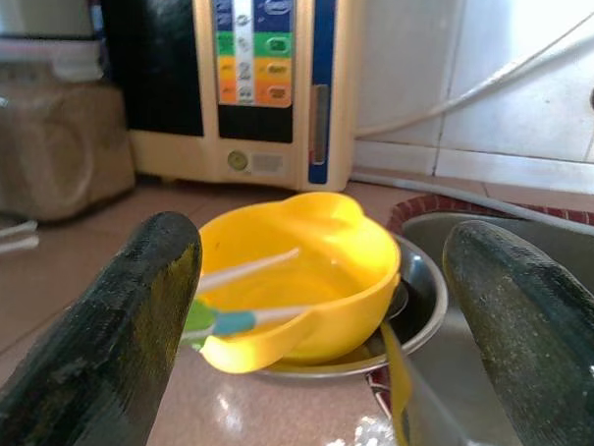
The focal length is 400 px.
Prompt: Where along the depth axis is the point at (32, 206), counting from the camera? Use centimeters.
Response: 32.6

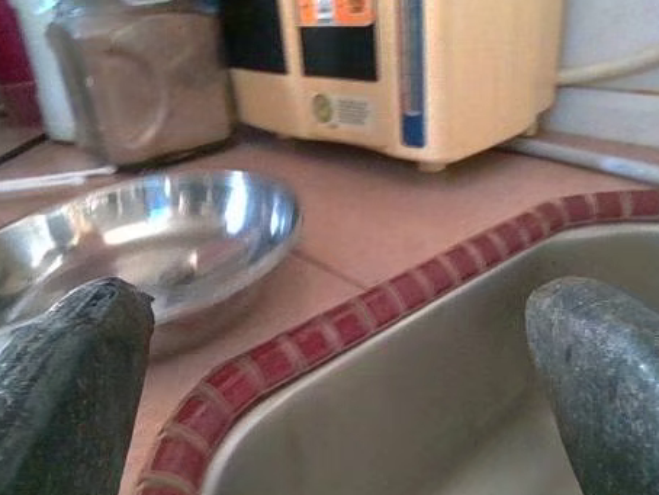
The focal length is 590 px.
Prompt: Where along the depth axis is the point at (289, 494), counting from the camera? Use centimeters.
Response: 24.1

